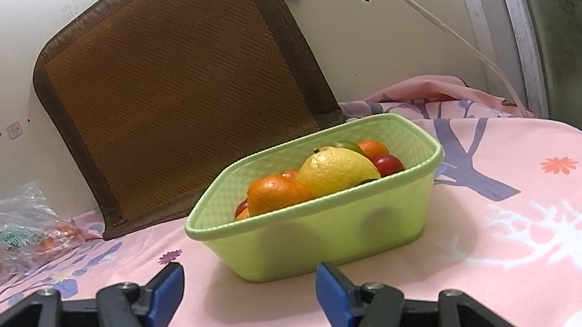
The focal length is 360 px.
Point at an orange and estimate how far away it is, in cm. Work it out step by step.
Pixel: (269, 194)
Edge pixels: (247, 200), (302, 184)
Size in pixels = sqrt((302 - 247)^2 + (200 - 184)^2) = 57 px
Actual size: about 3.7 cm
Distance from the camera = focal length * actual size / size in pixels = 360 * 3.7 / 57 = 23.4 cm
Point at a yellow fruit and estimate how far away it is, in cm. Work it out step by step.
Pixel: (333, 169)
Edge pixels: (298, 180), (366, 158)
Size in pixels = sqrt((366 - 298)^2 + (180 - 158)^2) = 71 px
Actual size: about 5.0 cm
Distance from the camera = focal length * actual size / size in pixels = 360 * 5.0 / 71 = 25.4 cm
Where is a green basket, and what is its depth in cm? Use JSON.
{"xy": [379, 215], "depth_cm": 19.9}
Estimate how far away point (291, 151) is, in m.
0.361
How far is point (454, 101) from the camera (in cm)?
41.3
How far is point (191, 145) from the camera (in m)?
0.506
